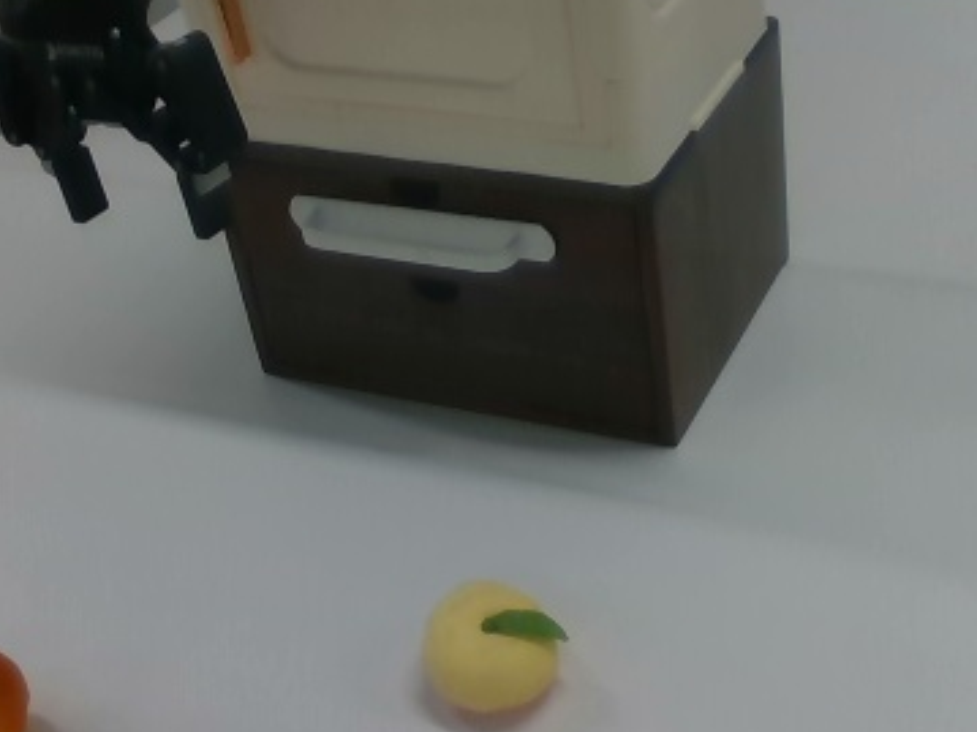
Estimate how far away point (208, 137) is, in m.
0.788
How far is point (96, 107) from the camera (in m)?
0.821
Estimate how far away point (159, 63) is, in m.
0.775
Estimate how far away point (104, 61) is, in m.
0.799
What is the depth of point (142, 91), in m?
0.802
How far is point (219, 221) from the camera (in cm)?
82.5
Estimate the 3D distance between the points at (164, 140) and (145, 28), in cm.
5.4
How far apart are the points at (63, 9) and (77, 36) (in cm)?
1.4
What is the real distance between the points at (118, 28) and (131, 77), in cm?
2.5
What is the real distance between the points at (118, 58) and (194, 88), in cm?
4.3
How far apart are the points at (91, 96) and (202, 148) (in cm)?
6.4
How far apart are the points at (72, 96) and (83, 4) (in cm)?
7.0
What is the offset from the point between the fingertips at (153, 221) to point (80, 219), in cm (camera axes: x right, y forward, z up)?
-4.3, 1.6, 0.2
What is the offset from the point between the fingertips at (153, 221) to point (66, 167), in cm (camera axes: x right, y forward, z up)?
-4.7, 0.4, 2.9
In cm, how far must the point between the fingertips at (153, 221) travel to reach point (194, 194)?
5.6
